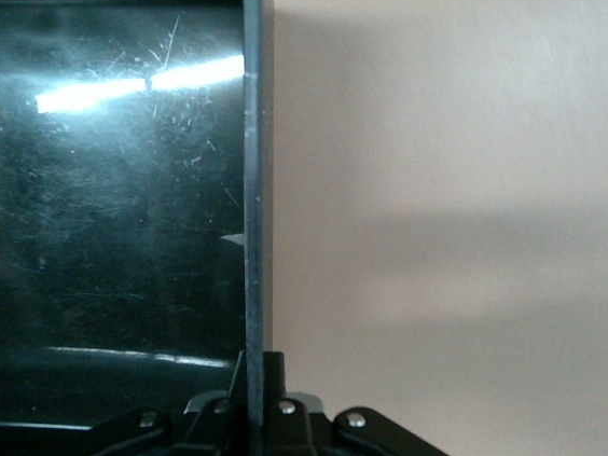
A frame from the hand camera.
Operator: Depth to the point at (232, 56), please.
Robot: 185 millimeters.
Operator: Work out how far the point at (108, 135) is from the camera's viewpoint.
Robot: 194 millimeters.
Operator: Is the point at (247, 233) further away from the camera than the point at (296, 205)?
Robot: No.
